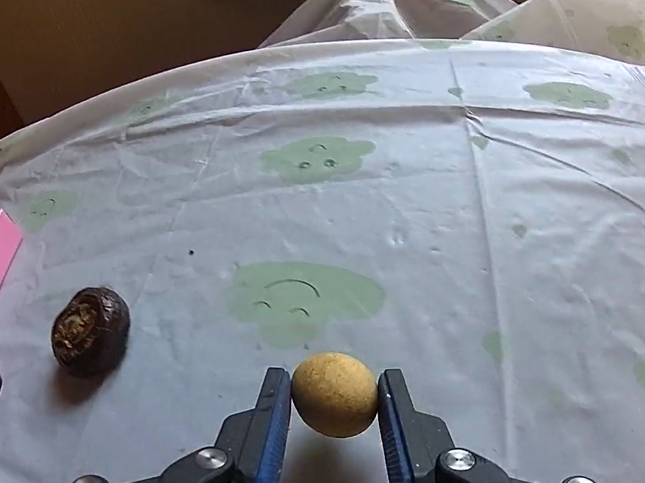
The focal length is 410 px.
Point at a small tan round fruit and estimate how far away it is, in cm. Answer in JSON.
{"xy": [334, 396], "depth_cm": 10.7}
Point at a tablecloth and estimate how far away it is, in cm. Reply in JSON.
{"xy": [536, 240], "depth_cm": 17.5}
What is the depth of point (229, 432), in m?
0.089
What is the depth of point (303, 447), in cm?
13.4
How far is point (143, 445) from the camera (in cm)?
14.2
